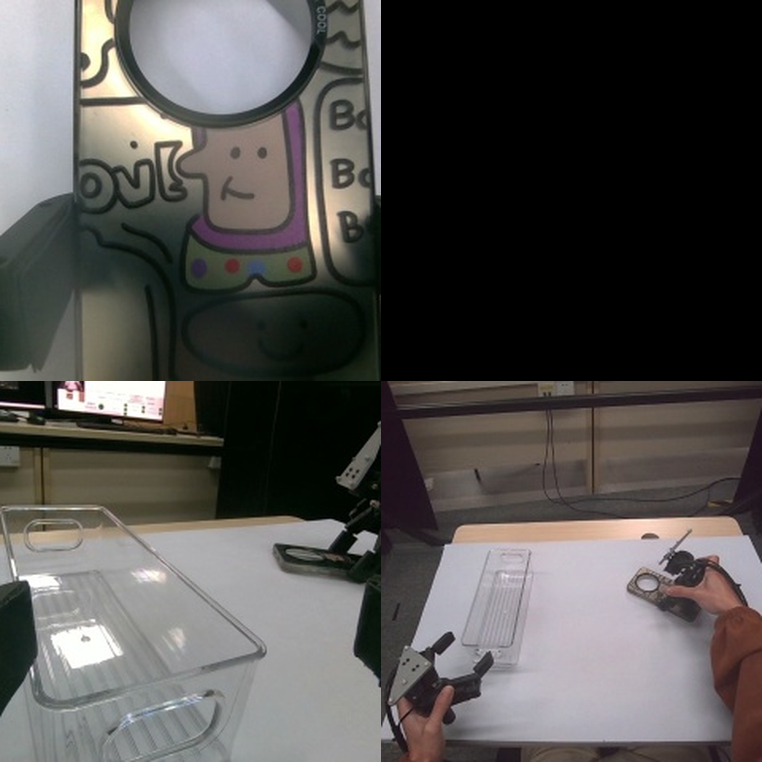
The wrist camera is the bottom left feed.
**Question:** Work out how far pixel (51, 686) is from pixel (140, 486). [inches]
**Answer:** About 63.4 in apart.

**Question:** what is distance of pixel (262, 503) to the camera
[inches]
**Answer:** About 66.8 in.

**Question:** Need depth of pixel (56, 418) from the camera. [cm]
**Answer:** Around 165.1 cm.

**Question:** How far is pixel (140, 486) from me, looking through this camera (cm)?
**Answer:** Depth: 173.0 cm.

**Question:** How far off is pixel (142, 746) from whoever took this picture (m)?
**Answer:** I'd estimate 0.178 m.

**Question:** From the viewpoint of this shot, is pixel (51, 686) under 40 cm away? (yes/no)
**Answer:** yes

